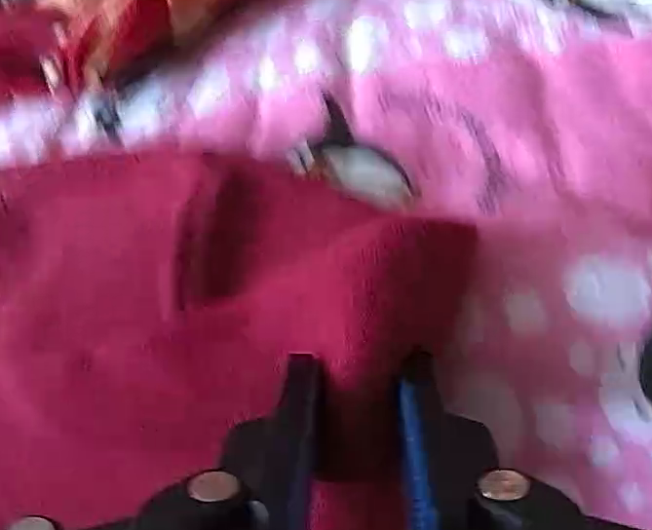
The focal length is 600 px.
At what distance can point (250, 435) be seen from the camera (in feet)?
0.312

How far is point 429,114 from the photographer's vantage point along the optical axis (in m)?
0.164

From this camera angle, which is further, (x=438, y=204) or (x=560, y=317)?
(x=438, y=204)

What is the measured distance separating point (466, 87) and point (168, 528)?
0.141m

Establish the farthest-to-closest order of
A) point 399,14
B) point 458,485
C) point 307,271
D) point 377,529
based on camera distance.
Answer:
point 399,14 > point 307,271 > point 377,529 > point 458,485

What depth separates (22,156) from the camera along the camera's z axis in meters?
0.240

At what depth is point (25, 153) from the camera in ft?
0.787

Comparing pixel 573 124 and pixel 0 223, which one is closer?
pixel 573 124

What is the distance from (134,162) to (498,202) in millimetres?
106

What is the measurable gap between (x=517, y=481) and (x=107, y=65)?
201 millimetres

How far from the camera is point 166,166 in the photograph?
0.537 feet

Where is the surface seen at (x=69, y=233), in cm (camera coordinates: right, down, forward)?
(-8.3, -0.9, 18.2)

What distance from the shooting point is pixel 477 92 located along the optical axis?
0.163m

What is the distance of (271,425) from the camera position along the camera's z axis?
97mm

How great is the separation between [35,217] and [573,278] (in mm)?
170

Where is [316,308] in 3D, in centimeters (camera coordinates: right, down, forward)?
(-0.2, 0.9, 12.5)

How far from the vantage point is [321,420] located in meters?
0.107

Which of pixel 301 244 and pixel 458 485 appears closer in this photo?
pixel 458 485

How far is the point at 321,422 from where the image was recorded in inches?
4.19

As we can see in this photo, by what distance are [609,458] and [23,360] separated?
6.56 inches

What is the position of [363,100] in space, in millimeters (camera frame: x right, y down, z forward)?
(11, -50, 177)

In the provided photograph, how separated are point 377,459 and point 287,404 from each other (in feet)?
0.075

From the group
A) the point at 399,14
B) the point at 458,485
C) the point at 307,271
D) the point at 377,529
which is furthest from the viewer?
the point at 399,14
